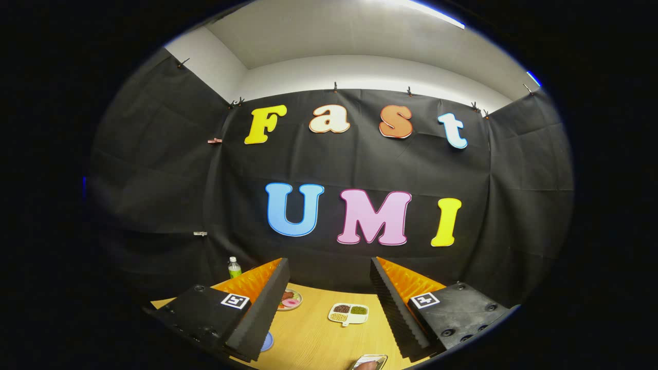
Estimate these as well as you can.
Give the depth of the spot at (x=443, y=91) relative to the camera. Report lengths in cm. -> 77.6 cm
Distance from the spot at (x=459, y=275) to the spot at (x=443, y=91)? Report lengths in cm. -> 139.9 cm
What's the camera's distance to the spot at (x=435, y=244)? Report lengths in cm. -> 72.1 cm
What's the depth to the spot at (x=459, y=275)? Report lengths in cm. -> 67.7 cm
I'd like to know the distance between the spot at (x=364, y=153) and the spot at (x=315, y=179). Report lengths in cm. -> 27.8 cm
